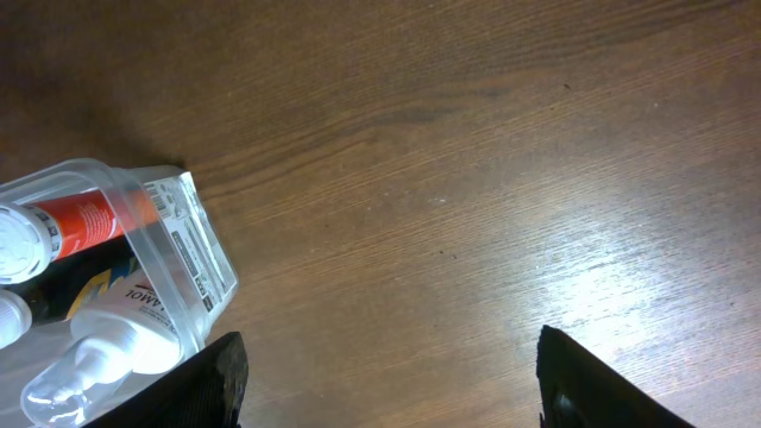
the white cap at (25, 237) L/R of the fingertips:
Left
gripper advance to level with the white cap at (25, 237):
6.6 cm
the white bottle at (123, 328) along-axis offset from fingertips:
9.1 cm
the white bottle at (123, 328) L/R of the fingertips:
Left
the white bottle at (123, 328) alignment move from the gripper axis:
13.9 cm left, 7.3 cm down
